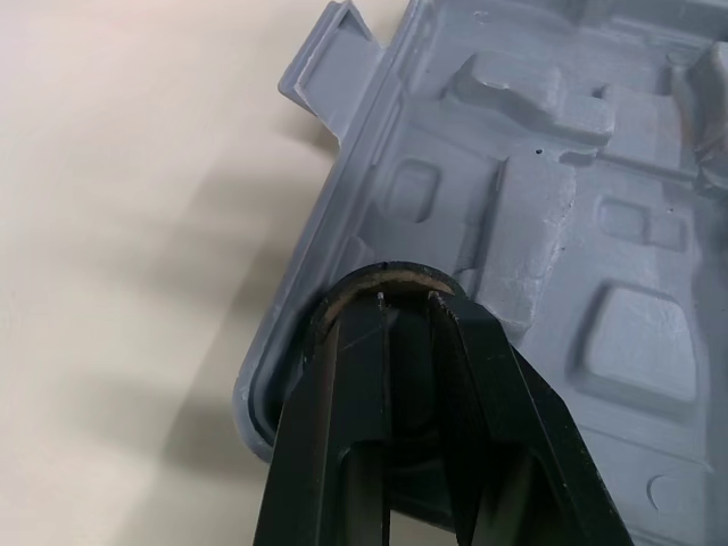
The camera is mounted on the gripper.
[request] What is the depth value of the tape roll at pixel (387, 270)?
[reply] Roughly 106 mm.
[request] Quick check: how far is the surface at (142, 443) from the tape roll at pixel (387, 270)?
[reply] Looks like 70 mm.
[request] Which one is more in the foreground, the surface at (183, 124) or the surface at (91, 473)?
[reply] The surface at (91, 473) is closer to the camera.
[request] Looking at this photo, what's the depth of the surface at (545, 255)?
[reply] 114 mm or so.
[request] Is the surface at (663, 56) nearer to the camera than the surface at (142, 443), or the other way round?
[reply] The surface at (142, 443).
